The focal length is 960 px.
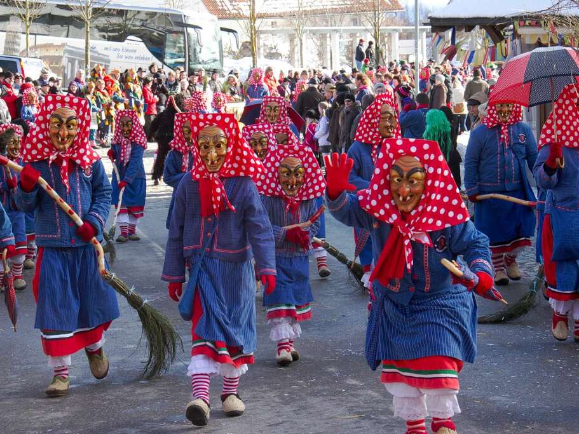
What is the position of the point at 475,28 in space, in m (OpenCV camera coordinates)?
(3.29, -3.33, 16.97)

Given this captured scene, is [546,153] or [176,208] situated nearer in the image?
[176,208]

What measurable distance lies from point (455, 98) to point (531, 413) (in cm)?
2072

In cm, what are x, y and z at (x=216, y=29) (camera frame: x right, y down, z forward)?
(-318, -817, 4197)

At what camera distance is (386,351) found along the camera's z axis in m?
4.77

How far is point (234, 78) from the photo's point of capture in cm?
3296

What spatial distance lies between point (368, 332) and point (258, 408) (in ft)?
4.02

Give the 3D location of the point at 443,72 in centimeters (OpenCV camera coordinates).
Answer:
(445, -419, 2780)

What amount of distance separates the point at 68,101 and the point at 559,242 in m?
3.65

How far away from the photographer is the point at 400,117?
1361 cm

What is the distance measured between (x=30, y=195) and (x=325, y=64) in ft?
229

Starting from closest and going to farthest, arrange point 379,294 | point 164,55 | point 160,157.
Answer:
1. point 379,294
2. point 160,157
3. point 164,55

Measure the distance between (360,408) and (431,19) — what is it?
29.8 feet

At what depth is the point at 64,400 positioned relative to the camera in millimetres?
6102

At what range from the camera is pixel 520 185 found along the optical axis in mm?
9109

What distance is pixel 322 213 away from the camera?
7568mm

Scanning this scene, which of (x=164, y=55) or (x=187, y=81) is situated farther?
(x=164, y=55)

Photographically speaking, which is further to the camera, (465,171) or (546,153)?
(465,171)

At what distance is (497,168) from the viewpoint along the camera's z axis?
9065 millimetres

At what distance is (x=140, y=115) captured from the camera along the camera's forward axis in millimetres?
30475

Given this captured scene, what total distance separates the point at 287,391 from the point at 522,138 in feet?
13.6

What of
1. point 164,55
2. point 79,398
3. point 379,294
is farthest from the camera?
point 164,55

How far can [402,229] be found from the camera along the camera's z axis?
185 inches
